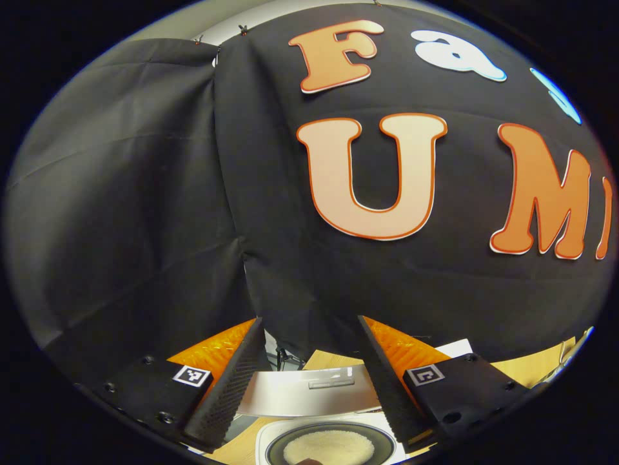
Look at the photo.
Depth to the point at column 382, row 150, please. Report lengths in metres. 0.378 m
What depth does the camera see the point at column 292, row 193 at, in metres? 0.582 m
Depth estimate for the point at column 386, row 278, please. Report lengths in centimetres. 46.4 cm
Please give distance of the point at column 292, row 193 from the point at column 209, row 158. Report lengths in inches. 12.0 in
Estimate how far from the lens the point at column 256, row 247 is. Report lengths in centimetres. 69.5 cm
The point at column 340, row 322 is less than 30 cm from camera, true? no
